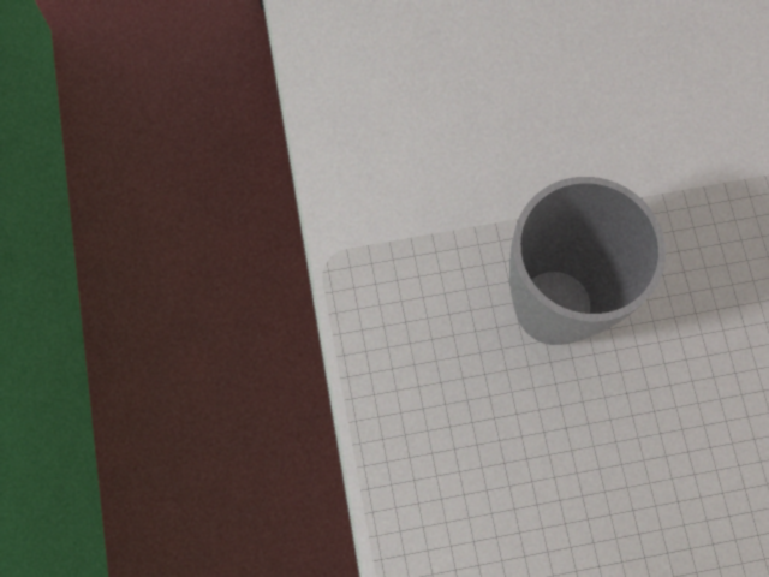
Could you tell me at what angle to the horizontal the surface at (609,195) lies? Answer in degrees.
87
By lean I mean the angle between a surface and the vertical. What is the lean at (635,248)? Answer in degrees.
6
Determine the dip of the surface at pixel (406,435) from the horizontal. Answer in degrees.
0
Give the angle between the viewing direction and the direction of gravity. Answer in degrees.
17
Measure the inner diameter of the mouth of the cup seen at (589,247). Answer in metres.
0.06
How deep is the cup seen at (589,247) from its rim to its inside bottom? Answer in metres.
0.10
